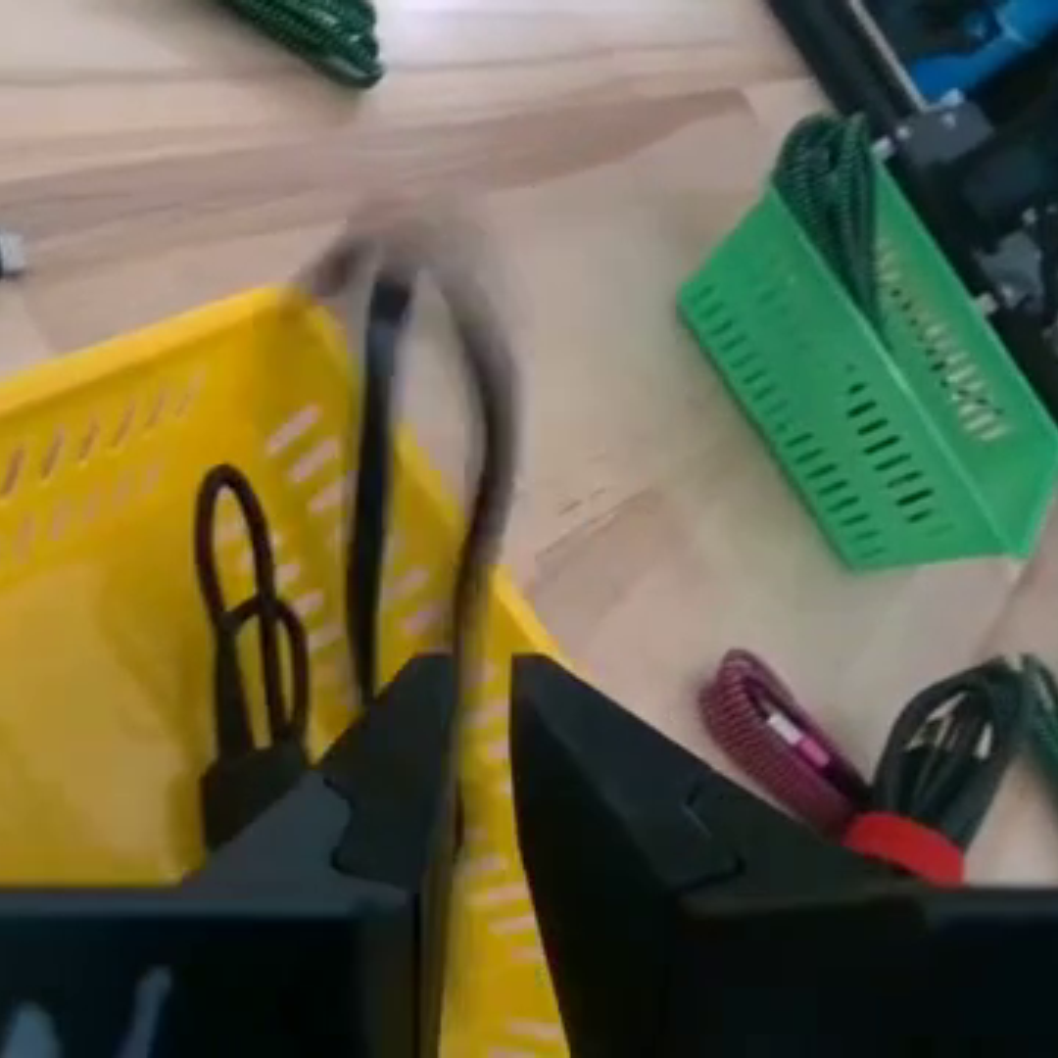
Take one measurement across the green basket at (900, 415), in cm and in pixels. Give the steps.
Actual span ≈ 13.7 cm
Opposite edges: (759, 205), (988, 554)
Span in the image = √((988 − 759)² + (554 − 205)²) = 417 px
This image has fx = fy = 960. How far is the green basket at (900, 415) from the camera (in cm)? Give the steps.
Distance from the camera = focal length × actual span / span in the image = 960 × 13.7 / 417 = 31.5 cm
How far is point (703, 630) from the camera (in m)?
0.290
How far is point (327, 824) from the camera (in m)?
0.067
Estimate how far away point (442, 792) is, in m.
0.072
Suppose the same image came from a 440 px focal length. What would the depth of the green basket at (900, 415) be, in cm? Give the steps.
Distance from the camera = focal length × actual span / span in the image = 440 × 13.7 / 417 = 14.5 cm
